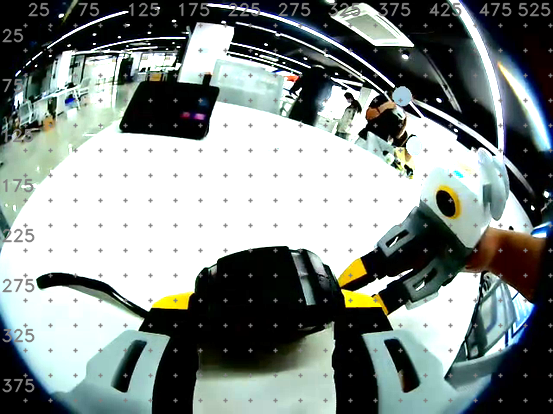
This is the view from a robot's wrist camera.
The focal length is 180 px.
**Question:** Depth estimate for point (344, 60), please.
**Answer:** Roughly 3567 millimeters

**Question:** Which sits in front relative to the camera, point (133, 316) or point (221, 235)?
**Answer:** Point (133, 316)

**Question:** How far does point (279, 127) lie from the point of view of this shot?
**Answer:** Roughly 736 millimeters

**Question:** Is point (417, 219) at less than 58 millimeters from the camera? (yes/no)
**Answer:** No

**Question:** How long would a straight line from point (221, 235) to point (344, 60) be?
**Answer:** Roughly 5794 millimeters

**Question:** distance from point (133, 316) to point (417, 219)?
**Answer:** Roughly 269 millimeters

